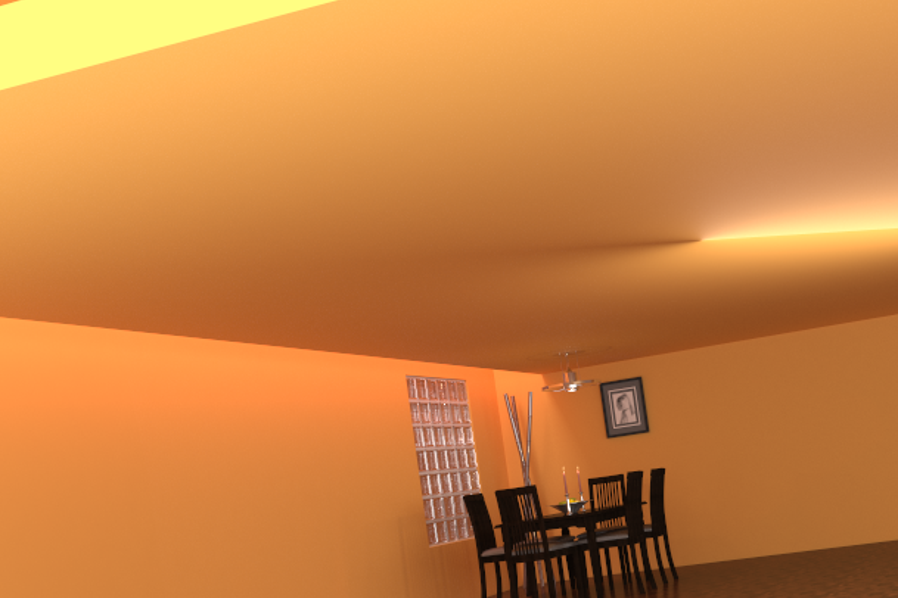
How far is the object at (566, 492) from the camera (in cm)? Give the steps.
Opposite edges: (563, 466), (568, 515)
Real size ≈ 33.2 cm
Apparent size = sqrt((568 - 563)^2 + (515 - 466)^2) = 49 px
Focal length ≈ 1310 px
Distance = focal length * real size / apparent size = 1310 * 33.2 / 49 = 887.6 cm
